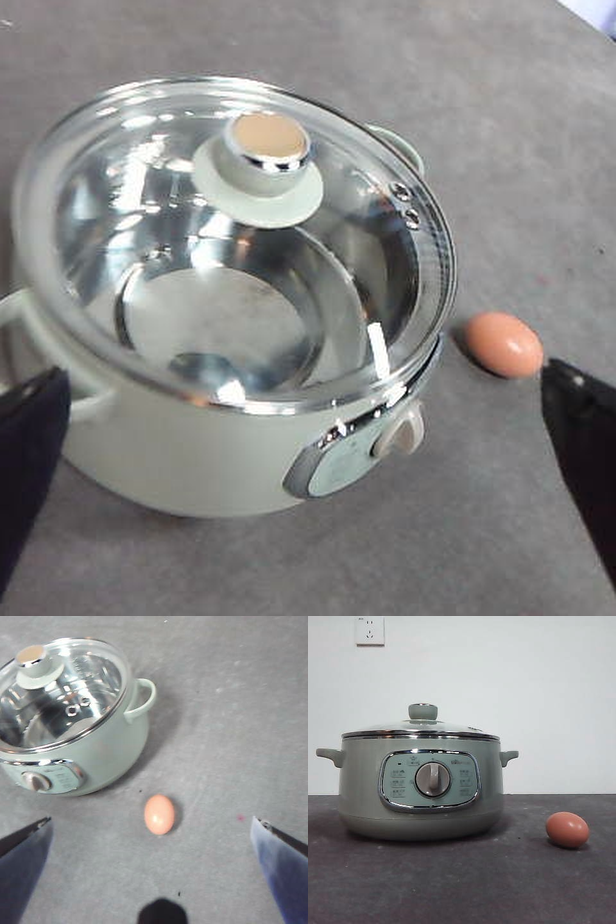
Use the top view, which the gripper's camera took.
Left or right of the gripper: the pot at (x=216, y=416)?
Pretty sure it's left.
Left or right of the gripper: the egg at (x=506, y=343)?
Pretty sure it's right.
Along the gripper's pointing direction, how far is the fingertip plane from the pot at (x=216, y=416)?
15.0 centimeters or so.
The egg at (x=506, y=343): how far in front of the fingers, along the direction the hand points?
The egg at (x=506, y=343): 34.2 centimeters.
